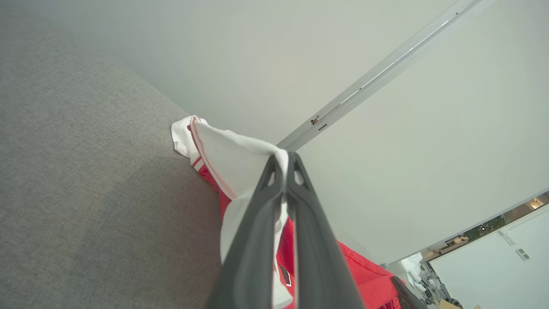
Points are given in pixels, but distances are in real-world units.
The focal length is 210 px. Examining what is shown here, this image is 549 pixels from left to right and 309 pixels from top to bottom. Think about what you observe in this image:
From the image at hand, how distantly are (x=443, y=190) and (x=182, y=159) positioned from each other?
1.12m

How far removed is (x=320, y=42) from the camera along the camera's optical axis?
589 mm

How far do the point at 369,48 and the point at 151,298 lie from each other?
0.71 m

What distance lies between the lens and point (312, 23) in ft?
1.84

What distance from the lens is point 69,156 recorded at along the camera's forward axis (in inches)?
8.08

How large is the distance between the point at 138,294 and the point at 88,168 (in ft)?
0.44

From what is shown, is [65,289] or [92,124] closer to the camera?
[65,289]

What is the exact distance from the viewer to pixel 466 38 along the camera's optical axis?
0.59m

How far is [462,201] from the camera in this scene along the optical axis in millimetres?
983

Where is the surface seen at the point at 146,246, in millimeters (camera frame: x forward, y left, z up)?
(207, 128, -100)

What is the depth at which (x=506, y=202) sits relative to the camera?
1.00m

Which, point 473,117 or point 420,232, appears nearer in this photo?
point 473,117

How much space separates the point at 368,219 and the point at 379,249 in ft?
0.99

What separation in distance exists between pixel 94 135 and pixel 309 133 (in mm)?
623

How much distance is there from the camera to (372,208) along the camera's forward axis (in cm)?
99.0

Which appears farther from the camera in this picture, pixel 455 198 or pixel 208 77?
pixel 455 198

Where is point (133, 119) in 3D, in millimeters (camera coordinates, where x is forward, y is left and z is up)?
(298, 202, 41)

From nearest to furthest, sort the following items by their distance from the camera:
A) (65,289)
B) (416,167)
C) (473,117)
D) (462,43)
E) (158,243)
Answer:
(65,289) < (158,243) < (462,43) < (473,117) < (416,167)

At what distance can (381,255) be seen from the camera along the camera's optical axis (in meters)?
1.22

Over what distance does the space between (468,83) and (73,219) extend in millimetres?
991

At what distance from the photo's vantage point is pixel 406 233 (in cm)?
110.7

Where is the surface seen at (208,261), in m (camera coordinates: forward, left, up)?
(0.246, 0.078, -0.135)

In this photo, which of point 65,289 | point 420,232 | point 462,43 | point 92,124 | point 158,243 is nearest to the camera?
point 65,289
